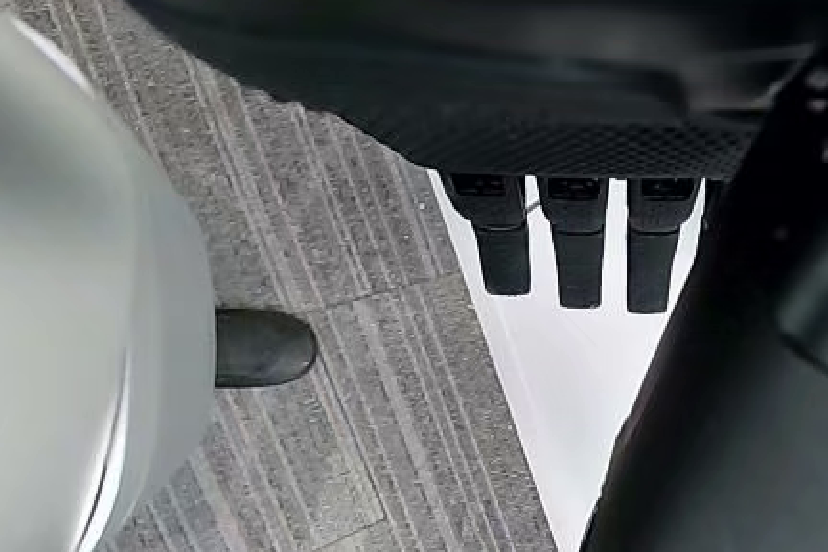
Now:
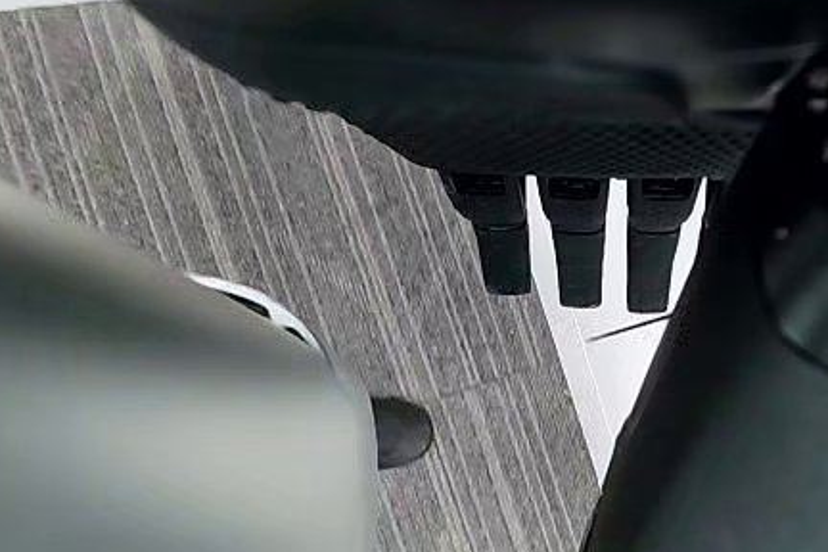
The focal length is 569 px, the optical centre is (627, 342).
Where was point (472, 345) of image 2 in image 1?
[361, 252]
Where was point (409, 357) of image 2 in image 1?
[287, 262]
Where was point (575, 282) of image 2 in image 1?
on the gripper
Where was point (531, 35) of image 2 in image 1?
on the gripper
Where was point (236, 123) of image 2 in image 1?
out of view
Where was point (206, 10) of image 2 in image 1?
on the gripper
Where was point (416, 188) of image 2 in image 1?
hidden
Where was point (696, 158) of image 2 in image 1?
on the gripper
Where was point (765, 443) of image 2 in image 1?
on the gripper
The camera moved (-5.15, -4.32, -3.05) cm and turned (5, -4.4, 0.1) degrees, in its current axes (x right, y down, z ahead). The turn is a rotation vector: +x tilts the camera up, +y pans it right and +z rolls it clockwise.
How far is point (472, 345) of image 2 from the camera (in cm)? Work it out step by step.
Match in image 1: (361, 252)
Lens distortion: small
Corrected for the turn = (361, 252) rotated by (-5, 4.4, -0.1) degrees = (415, 305)
Disparity in x = 415 - 472 = -57 px
Pixels from centre = 415 - 627 = -212 px
Depth = (focal length · move right - pixels from centre · move ahead) / disparity = (569 · (-5.15) - (-212) · (-3.05)) / (-57) = (-2930.35 - 646.6) / (-57) = -3576.95 / (-57) = 62.8 cm
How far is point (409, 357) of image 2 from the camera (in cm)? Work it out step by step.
Match in image 1: (287, 262)
Lens distortion: small
Corrected for the turn = (287, 262) rotated by (-5, 4.4, -0.1) degrees = (346, 315)
Disparity in x = 346 - 409 = -63 px
Pixels from centre = 346 - 627 = -281 px
Depth = (focal length · move right - pixels from centre · move ahead) / disparity = (569 · (-5.15) - (-281) · (-3.05)) / (-63) = (-2930.35 - 857.05) / (-63) = -3787.4 / (-63) = 60.1 cm
